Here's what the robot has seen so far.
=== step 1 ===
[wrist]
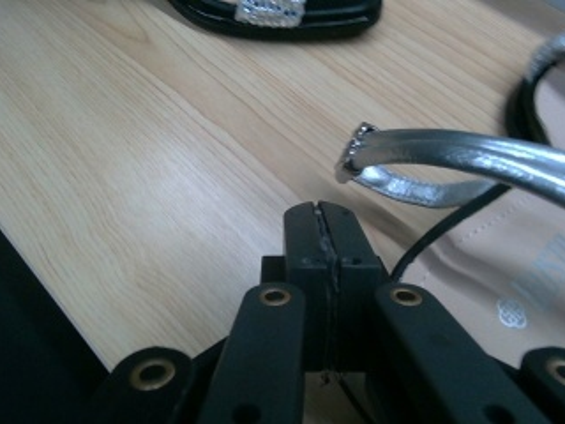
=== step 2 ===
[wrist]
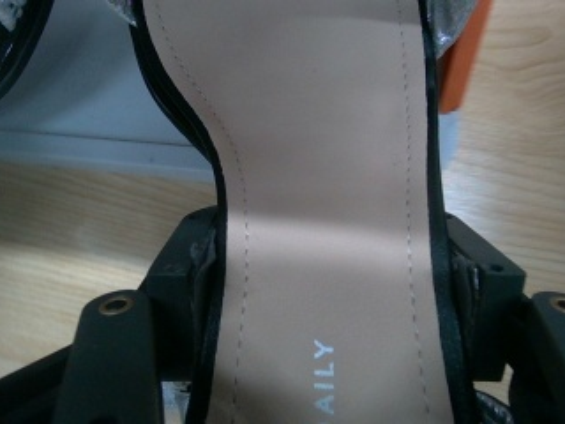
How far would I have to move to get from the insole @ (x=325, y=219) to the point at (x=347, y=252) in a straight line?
8 millimeters or so.
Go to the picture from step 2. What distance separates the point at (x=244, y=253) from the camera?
About 77 millimeters.
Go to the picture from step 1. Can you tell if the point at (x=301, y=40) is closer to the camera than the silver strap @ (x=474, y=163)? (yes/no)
No.
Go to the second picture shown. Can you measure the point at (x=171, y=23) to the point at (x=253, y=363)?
Roughly 77 millimeters in a straight line.
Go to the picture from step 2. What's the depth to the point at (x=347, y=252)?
It's roughly 75 millimeters from the lens.
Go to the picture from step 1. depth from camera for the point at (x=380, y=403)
Close to 68 millimeters.
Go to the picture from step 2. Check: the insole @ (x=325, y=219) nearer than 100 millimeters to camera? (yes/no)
Yes.
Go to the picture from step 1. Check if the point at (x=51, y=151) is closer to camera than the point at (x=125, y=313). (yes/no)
No.
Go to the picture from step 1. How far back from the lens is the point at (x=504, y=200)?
That's 162 millimeters.
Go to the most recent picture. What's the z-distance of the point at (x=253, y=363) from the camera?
69 millimeters, roughly.
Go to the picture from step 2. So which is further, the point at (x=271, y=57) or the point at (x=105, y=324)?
It's the point at (x=271, y=57).
